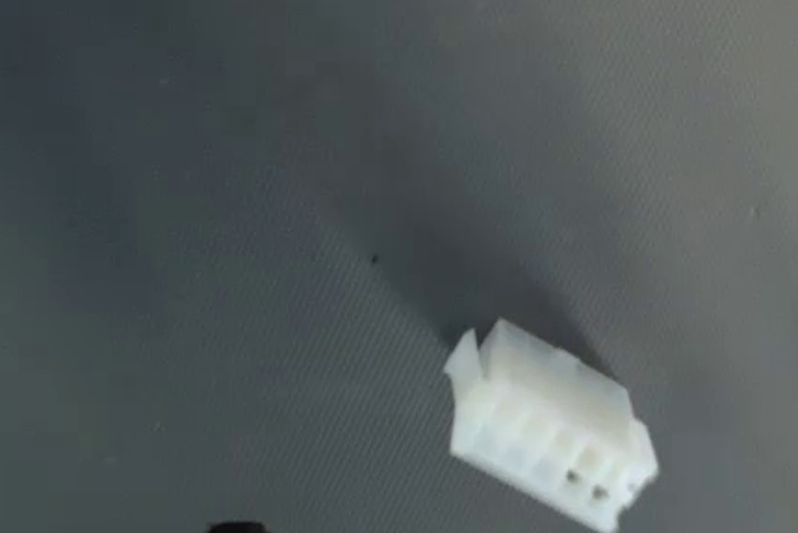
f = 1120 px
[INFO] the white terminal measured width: 1.3 in
